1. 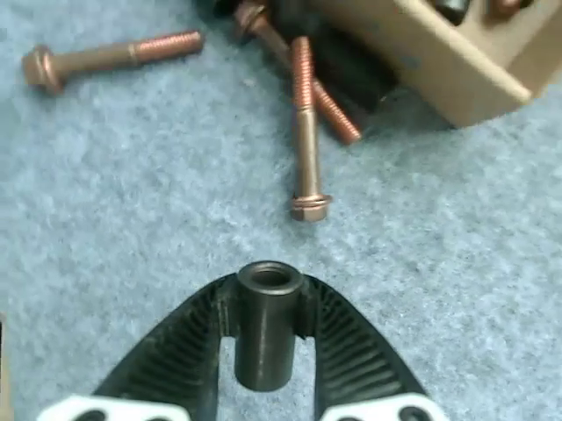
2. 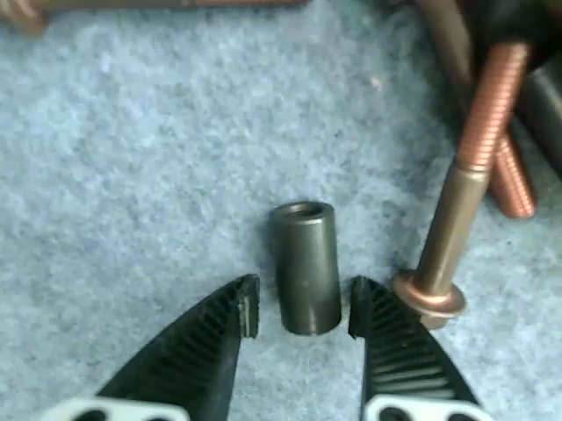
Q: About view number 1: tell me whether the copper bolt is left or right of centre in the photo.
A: left
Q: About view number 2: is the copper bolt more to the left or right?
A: right
